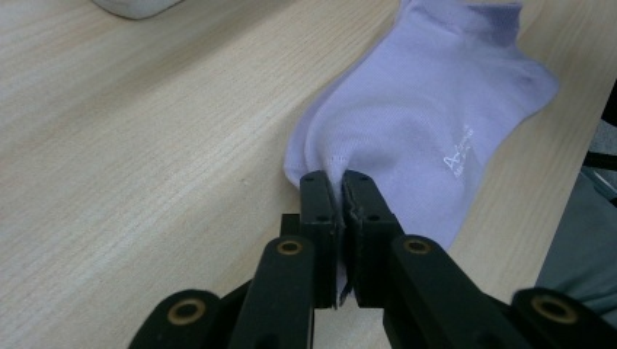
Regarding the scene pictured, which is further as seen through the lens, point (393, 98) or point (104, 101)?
point (393, 98)

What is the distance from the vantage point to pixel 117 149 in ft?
0.368

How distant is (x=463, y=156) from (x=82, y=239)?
157mm

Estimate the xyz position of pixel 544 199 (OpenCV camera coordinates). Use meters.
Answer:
(0.126, 0.013, 0.167)

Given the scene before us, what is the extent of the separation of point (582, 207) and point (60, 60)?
32.3 cm

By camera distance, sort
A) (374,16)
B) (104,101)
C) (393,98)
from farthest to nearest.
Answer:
(374,16)
(393,98)
(104,101)

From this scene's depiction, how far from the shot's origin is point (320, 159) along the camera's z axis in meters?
0.110

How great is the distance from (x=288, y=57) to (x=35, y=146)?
0.341 ft

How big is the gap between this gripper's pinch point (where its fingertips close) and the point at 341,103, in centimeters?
3.9

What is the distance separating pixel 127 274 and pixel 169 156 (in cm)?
4.3

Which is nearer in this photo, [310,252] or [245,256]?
[310,252]

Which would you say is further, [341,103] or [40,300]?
[341,103]

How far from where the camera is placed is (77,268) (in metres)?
0.097

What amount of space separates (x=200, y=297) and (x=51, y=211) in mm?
75

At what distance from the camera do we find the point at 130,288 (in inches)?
3.89

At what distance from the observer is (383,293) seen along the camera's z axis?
0.254ft

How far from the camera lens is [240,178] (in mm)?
122

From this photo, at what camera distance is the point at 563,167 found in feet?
0.591

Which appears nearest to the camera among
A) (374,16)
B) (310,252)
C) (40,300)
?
(310,252)

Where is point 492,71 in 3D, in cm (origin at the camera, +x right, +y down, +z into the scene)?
(10.8, -6.0, 18.4)

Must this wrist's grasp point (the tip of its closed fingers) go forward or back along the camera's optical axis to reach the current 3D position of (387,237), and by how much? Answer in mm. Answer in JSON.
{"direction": "back", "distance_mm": 39}

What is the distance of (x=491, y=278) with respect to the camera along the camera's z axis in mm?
140

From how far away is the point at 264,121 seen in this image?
0.134 metres

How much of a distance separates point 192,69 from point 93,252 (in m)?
0.079

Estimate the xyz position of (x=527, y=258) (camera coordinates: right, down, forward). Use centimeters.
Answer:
(10.5, 4.0, 15.0)

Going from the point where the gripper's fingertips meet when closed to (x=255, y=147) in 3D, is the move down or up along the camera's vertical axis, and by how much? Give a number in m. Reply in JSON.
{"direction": "up", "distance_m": 0.018}

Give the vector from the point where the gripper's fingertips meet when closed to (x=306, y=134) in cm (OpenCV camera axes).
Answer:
(-1.0, -2.2, 0.1)
